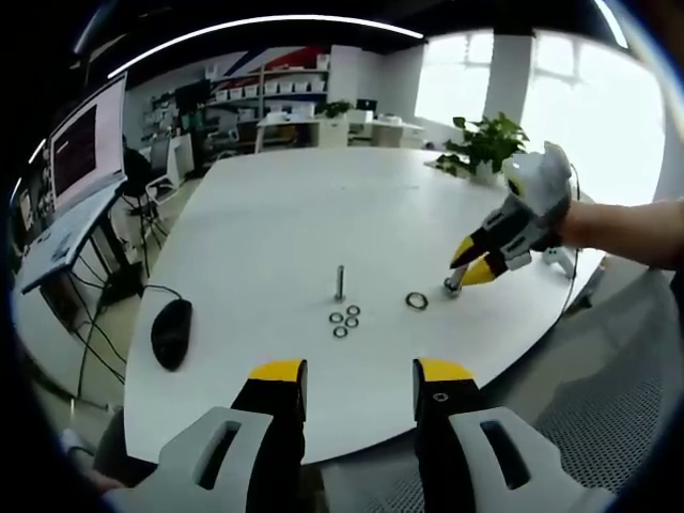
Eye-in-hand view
Q1. What's nearer the camera in this picture, pixel (504, 316) or pixel (243, 117)? Tell me briefly.
A1. For pixel (504, 316) versus pixel (243, 117), closer to the camera is pixel (504, 316).

Q2. quick q: pixel (300, 129) under 99 inches from the cam? (Y/N)
A2. N

Q3. distance camera pixel (475, 363)
Tell me briefly.
A3. Seen from the camera, pixel (475, 363) lies at a depth of 9.9 inches.

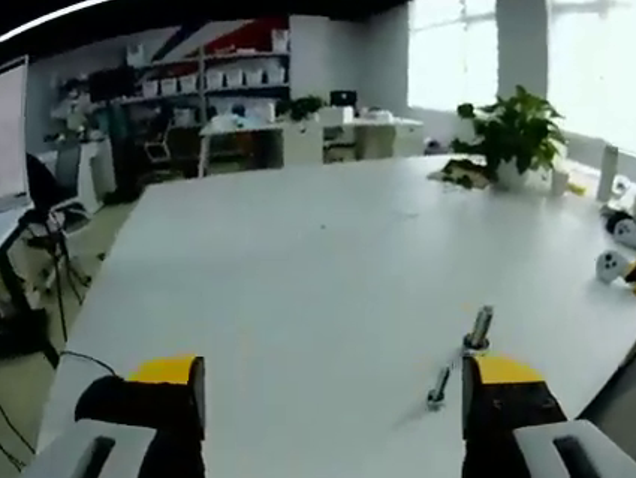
Q4. What's nearer the camera in this picture, pixel (307, 138) or pixel (60, 265)? Tell me briefly.
A4. For pixel (307, 138) versus pixel (60, 265), closer to the camera is pixel (60, 265).

Q5. quick q: pixel (355, 240) under 47 inches from the cam? (Y/N)
A5. Y

Q6. distance camera pixel (555, 387)
Tell me briefly.
A6. Seen from the camera, pixel (555, 387) lies at a depth of 10.3 inches.

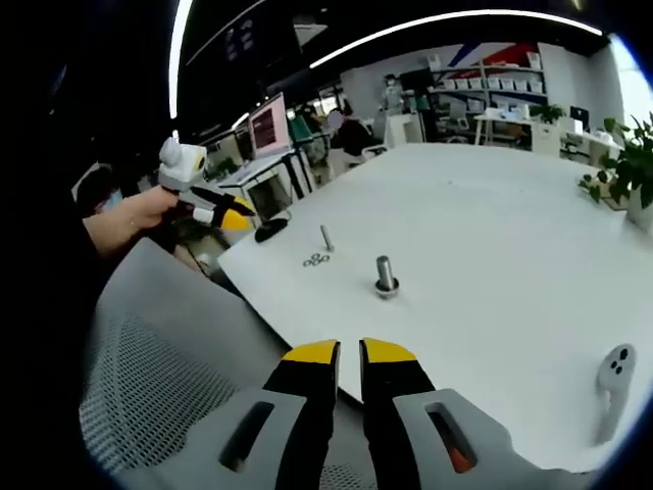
Q7. What's nearer the camera in this picture, pixel (189, 188) or pixel (446, 162)? Tell me briefly.
A7. For pixel (189, 188) versus pixel (446, 162), closer to the camera is pixel (189, 188).

Q8. quick q: pixel (483, 184) under 9.3 inches from the cam? (Y/N)
A8. N

Q9. distance camera pixel (450, 305)
Tell me briefly.
A9. Seen from the camera, pixel (450, 305) lies at a depth of 10.5 inches.

